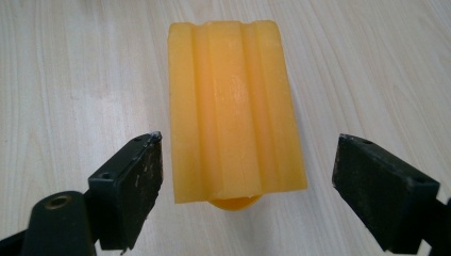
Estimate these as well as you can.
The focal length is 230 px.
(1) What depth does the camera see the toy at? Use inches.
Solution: Its depth is about 5.1 inches.
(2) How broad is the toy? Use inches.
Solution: My estimate is 2.8 inches.
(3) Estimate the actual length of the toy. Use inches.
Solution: I make the toy about 4.6 inches.
